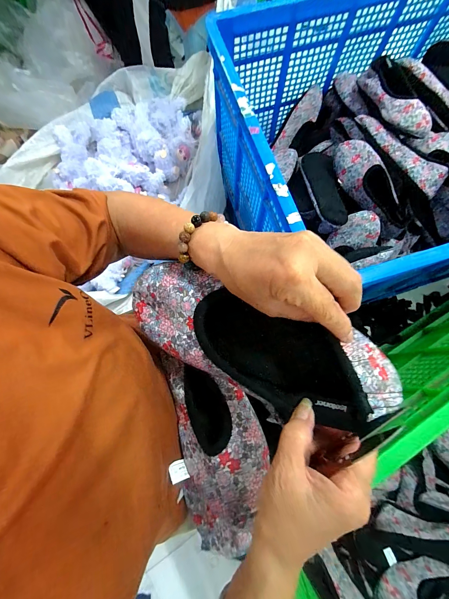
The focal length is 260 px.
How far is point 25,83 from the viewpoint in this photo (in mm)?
1002

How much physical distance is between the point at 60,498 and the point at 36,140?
1.216 metres

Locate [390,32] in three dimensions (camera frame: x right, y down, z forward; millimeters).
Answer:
(463, -745, 728)

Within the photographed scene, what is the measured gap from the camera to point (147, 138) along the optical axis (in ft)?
2.901

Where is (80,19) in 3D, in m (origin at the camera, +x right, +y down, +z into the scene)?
(-0.577, -1.117, 1.041)

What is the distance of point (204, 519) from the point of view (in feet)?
1.102

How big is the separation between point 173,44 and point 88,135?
70.2 centimetres

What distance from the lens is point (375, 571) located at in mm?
665

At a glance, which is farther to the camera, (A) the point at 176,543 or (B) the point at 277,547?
(A) the point at 176,543

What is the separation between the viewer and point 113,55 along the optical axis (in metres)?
1.154

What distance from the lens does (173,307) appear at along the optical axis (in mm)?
255

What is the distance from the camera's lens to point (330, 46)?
2.344ft

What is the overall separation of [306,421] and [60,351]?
7.79 inches

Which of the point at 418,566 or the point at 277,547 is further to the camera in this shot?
the point at 418,566

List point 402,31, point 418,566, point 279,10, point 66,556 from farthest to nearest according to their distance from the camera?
point 402,31
point 418,566
point 279,10
point 66,556

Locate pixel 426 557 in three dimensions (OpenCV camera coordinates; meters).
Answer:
(0.524, 0.668, 0.675)

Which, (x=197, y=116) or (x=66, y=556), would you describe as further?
(x=197, y=116)

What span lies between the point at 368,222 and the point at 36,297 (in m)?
0.692

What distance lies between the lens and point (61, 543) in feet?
0.547

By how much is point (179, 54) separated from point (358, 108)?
40.98 inches

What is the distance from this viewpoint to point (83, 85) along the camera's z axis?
3.399ft

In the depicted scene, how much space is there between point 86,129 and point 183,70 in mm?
449

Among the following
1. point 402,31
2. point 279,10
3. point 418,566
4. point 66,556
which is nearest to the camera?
point 66,556
